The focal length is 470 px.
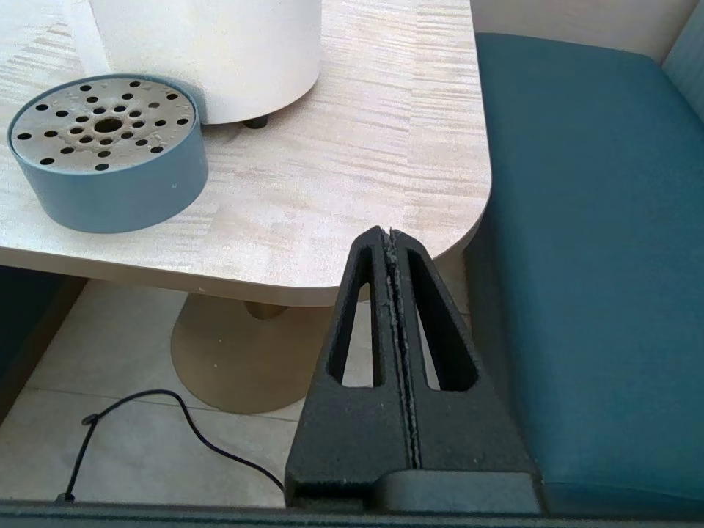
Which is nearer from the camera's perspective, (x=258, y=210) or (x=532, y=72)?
(x=258, y=210)

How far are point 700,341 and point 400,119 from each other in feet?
1.82

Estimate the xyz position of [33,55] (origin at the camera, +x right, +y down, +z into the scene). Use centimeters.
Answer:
(-31.9, -20.9, 46.2)

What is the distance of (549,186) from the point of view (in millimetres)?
865

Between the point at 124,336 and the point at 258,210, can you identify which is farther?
the point at 124,336

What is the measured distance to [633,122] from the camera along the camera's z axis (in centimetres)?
102.6

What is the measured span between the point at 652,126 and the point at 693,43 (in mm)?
302

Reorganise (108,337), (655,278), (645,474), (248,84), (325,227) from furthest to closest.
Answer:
(108,337) → (655,278) → (645,474) → (248,84) → (325,227)

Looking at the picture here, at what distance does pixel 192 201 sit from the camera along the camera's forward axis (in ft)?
1.10

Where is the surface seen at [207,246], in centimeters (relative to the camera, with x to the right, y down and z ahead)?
(-9.6, -1.2, 31.1)

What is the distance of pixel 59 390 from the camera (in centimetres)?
98.1

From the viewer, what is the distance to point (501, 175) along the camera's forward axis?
88.4cm

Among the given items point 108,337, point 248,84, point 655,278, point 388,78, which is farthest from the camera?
point 108,337

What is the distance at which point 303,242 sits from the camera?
319mm

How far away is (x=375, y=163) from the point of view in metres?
0.38

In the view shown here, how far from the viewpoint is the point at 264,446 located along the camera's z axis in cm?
93.9

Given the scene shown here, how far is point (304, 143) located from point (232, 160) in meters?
0.06

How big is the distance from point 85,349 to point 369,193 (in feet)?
3.15

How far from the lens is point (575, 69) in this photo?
1.18 m

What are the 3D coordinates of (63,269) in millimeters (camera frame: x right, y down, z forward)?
(-189, 4, 304)

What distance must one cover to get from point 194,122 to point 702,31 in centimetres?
129.0

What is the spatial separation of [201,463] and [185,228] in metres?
0.74

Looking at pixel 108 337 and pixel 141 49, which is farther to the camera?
pixel 108 337
